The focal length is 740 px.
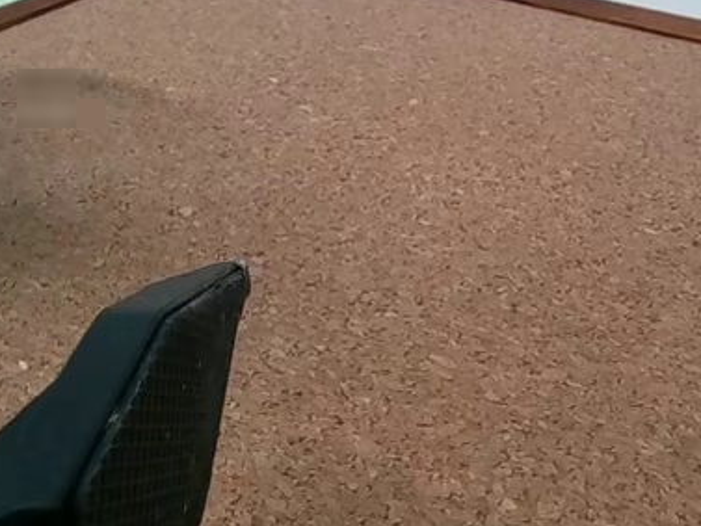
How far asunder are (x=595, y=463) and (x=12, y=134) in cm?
21.1

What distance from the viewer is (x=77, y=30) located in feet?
1.02

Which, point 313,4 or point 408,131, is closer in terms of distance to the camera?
point 408,131

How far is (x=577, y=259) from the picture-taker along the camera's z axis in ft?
0.59

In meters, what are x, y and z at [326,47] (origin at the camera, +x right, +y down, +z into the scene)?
(-0.009, -0.084, 0.280)

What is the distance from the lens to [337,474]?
14.1cm

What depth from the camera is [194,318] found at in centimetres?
8.4

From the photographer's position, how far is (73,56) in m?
0.29

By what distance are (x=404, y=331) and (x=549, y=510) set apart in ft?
0.17

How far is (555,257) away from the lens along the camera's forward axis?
0.18 m

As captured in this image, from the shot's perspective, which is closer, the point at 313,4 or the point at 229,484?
the point at 229,484

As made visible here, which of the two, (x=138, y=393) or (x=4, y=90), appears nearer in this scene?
(x=138, y=393)

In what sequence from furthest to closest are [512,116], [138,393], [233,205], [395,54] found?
1. [395,54]
2. [512,116]
3. [233,205]
4. [138,393]

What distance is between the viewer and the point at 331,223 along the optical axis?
19.7cm

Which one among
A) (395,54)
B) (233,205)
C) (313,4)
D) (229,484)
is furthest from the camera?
(313,4)

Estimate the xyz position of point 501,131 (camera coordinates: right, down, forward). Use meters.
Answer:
(0.048, -0.042, 0.227)

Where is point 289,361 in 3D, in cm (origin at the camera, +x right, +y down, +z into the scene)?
(-1.3, 2.1, 16.3)

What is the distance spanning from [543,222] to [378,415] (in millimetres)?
74

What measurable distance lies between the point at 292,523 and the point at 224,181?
11.2 cm

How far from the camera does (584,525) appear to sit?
128mm

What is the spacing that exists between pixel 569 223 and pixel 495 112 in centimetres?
6.0

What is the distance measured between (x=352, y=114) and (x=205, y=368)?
16.5 cm

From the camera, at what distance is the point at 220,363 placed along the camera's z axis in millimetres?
93
